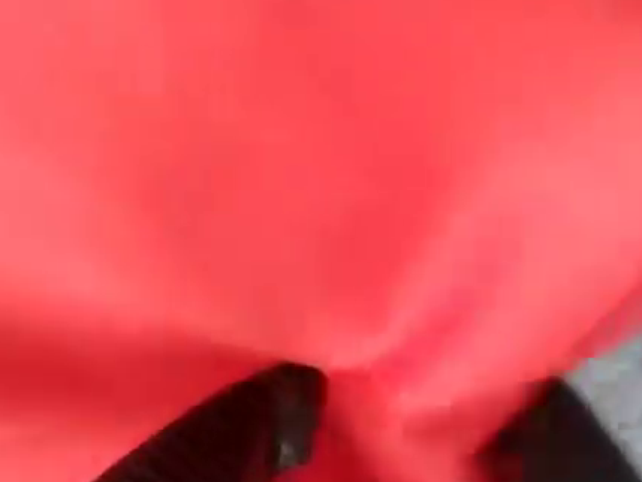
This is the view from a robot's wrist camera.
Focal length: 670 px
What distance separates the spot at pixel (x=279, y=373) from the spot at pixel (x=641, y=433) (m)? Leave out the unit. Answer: 0.076
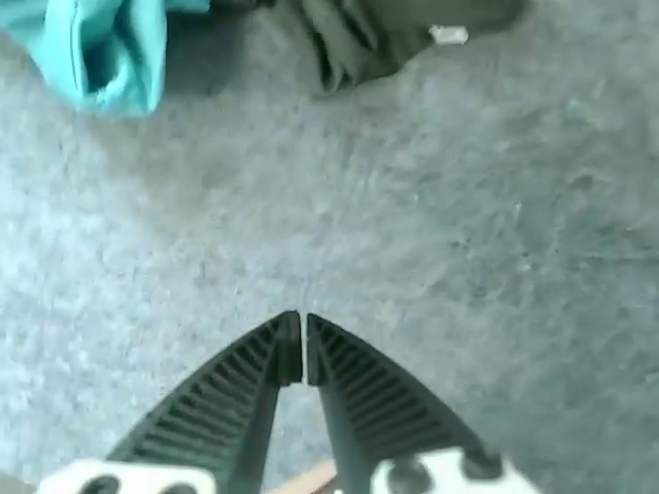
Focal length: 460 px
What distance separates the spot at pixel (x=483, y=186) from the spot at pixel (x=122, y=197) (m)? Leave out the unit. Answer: 0.186
